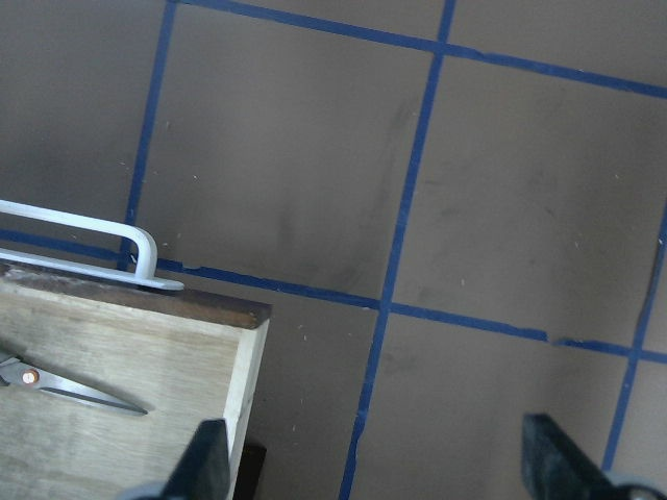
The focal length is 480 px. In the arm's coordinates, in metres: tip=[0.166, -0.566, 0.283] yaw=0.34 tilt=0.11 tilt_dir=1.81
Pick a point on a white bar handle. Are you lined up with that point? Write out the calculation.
White bar handle: pixel (147, 260)
Going straight down, the gripper lands at: (348, 315)
Error right in the picture ≈ -0.125 m
Error up in the picture ≈ 0.056 m
Picture right, in the arm's axes = (cos(yaw), sin(yaw)) = (cos(0.34), sin(0.34)) = (0.943, 0.333)
Picture up, in the arm's axes = (-sin(yaw), cos(yaw)) = (-0.333, 0.943)
Move = error right × picture right + error up × picture up = -0.125 × (0.943, 0.333) + 0.056 × (-0.333, 0.943) = (-0.137, 0.011) m
Target = tip + move = (0.166, -0.566) + (-0.137, 0.011) = (0.029, -0.555) m
Length of the move = √((-0.137)² + 0.011²) = 0.137 m
Lined up (within 0.02 m)? 0.137 ≥ 0.02, so no
